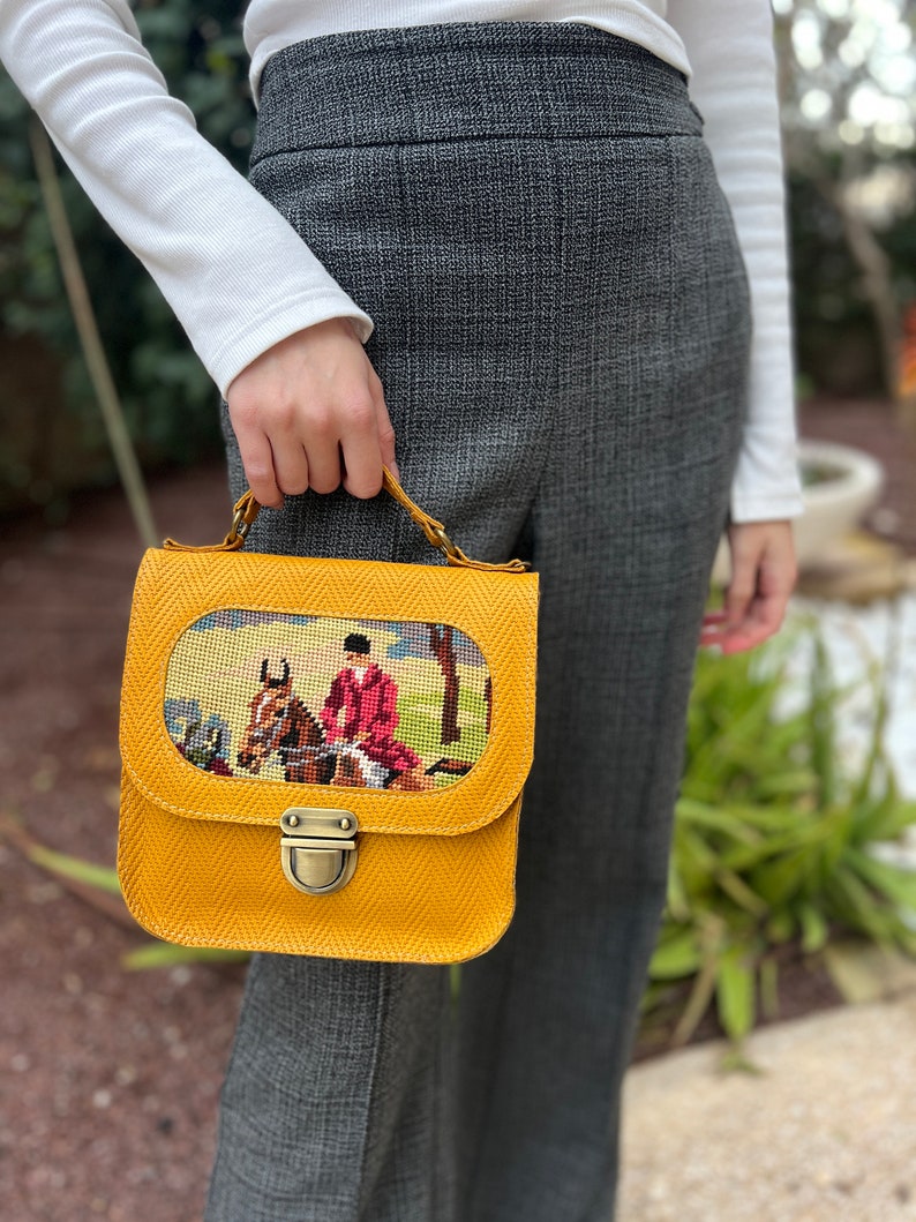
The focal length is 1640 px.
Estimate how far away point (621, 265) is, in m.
0.801
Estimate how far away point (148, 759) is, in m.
0.759
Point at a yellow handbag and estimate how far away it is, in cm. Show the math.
Position in the image: (328, 748)
Edge pixels: (240, 946), (427, 517)
Size in pixels = sqrt((427 - 240)^2 + (946 - 517)^2) = 468 px
True size ≈ 21.6 cm
Depth = focal length * true size / size in pixels = 1640 * 21.6 / 468 = 75.7 cm
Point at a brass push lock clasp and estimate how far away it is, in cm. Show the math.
Position in the image: (317, 848)
Edge pixels: (313, 807), (323, 894)
Size in pixels = sqrt((323 - 313)^2 + (894 - 807)^2) = 88 px
True size ≈ 4.0 cm
Depth = focal length * true size / size in pixels = 1640 * 4.0 / 88 = 74.5 cm
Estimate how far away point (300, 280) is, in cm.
72.4
